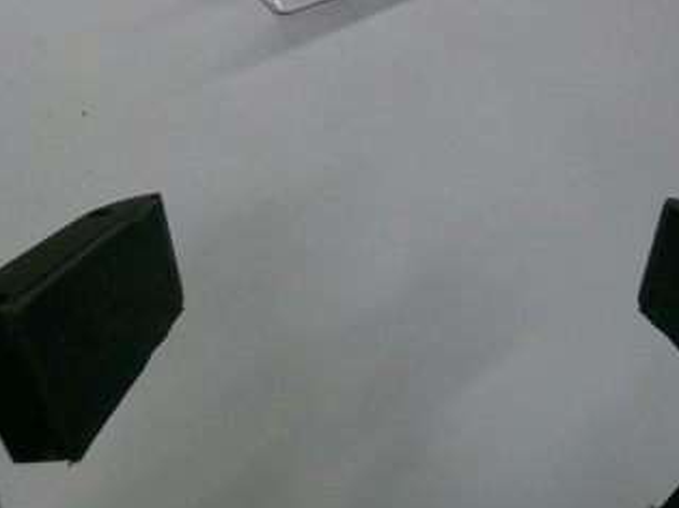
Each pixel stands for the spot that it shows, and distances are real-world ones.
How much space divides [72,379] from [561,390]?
15.9 cm

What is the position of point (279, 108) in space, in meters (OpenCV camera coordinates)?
(-0.030, -0.073, 0.239)

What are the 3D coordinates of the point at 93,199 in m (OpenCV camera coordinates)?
(-0.105, -0.024, 0.212)

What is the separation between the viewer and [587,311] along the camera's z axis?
0.181m

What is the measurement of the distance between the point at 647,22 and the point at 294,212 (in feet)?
0.846

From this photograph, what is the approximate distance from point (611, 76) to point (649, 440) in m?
0.197

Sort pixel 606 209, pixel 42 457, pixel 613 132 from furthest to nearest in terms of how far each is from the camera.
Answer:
pixel 613 132 > pixel 606 209 > pixel 42 457

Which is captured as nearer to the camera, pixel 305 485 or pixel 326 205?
pixel 305 485

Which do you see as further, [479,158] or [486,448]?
[479,158]

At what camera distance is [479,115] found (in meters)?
0.236

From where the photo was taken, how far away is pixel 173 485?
156mm

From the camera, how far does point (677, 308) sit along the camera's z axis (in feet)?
0.247

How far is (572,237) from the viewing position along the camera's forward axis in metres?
0.198

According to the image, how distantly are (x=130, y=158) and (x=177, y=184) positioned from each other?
0.092 ft

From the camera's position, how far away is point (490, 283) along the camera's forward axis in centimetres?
18.8

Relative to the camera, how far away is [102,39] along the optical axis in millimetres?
265

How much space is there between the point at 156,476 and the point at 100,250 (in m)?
0.116

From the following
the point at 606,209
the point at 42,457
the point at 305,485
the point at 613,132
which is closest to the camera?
the point at 42,457

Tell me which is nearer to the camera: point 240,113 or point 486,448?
point 486,448

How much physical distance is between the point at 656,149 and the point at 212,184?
21.9 cm

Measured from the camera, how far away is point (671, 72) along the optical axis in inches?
9.93

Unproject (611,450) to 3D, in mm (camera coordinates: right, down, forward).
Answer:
(96, 70, 155)

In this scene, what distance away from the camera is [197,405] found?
16.8 centimetres
